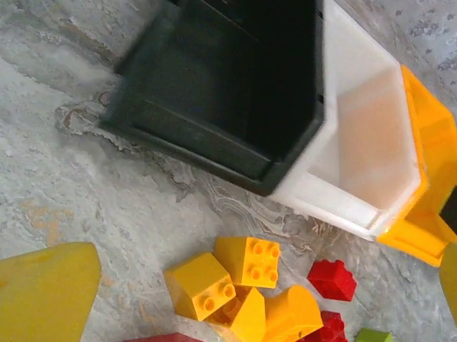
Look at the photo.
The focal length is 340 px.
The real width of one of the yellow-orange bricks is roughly 4.5 centimetres.
